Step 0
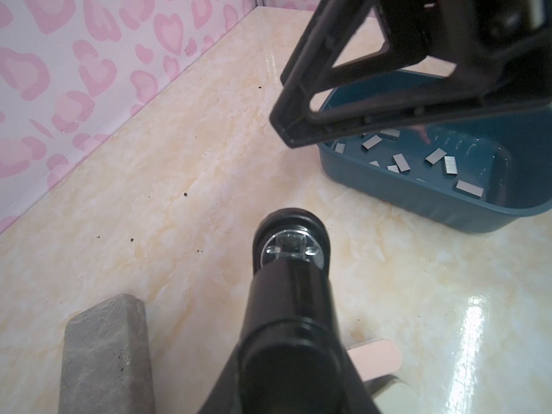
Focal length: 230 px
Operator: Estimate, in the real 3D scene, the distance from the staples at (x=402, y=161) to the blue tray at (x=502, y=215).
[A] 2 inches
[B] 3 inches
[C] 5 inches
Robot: C
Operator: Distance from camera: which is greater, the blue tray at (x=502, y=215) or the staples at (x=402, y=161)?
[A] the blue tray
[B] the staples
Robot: B
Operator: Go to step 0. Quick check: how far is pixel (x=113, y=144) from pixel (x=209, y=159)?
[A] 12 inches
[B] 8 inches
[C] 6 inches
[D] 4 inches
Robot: B
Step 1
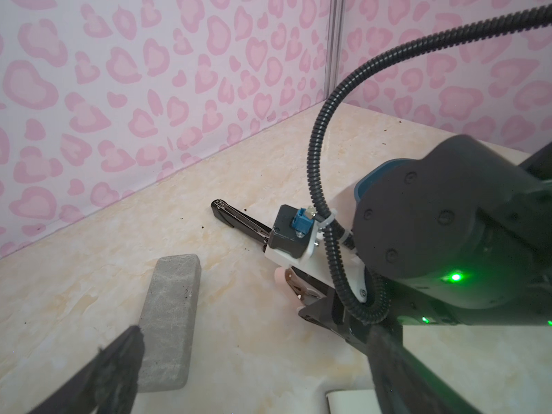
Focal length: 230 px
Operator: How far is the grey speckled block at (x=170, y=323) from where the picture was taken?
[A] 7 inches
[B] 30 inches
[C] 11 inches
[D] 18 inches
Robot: C
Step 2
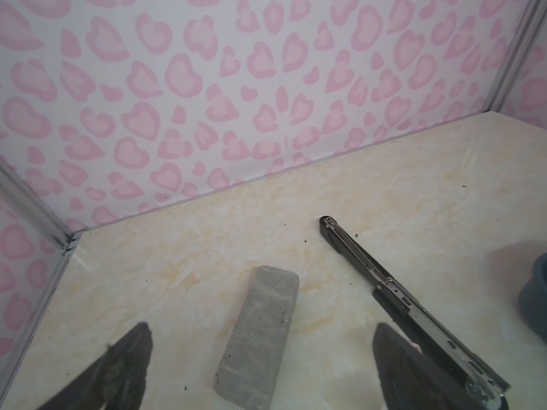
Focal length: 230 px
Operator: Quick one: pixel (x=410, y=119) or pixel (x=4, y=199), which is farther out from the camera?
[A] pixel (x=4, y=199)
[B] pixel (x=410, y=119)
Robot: B
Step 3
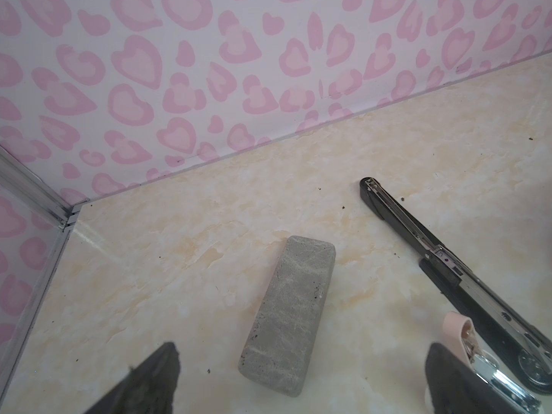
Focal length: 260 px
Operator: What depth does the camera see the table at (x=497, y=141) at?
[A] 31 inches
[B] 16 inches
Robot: B
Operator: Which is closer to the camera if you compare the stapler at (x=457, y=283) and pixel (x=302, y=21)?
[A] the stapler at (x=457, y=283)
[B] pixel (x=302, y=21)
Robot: A
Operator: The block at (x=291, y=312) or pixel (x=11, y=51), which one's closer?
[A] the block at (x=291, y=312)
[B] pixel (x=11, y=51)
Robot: A
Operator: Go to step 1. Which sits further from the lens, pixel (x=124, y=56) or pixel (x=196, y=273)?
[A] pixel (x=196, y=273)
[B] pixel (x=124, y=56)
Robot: B
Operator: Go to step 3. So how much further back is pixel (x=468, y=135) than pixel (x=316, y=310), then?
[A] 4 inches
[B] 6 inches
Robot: B
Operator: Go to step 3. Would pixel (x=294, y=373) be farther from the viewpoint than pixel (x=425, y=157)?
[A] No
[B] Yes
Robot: A
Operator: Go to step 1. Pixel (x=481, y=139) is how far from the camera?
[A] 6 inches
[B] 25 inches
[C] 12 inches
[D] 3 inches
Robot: B
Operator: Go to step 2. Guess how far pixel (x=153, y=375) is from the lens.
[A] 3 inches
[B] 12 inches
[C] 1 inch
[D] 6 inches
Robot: B
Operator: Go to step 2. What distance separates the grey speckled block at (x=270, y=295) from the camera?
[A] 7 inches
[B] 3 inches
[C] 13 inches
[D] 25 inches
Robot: C
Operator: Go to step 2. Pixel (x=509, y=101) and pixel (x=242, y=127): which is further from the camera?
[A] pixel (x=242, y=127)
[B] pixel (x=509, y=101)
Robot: B
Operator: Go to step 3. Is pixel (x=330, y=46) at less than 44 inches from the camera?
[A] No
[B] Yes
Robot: B
